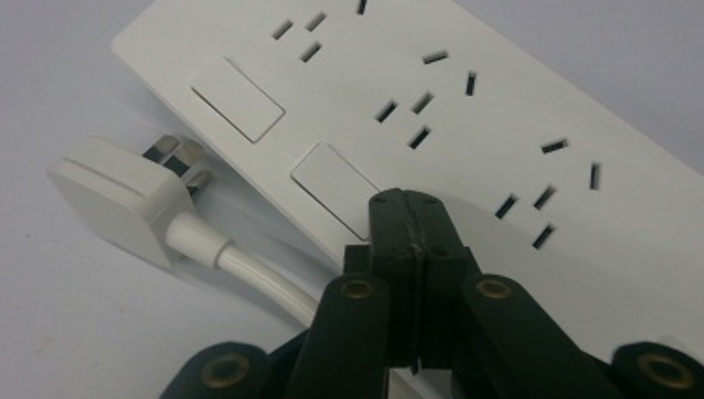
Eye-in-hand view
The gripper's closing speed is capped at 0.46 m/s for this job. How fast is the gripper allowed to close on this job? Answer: The gripper may close at up to 0.46 m/s.
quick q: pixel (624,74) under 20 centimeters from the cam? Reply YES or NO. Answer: YES
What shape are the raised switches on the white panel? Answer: They are rectangular with slightly rounded corners.
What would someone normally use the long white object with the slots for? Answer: Powering several electrical devices
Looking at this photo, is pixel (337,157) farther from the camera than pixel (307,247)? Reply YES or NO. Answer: NO
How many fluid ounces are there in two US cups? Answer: Two US cups hold 16 US fluid ounces.
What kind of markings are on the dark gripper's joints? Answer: Brass-coloured rings
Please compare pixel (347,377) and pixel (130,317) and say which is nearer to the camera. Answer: pixel (347,377)
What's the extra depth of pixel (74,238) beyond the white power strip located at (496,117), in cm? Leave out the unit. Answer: 3
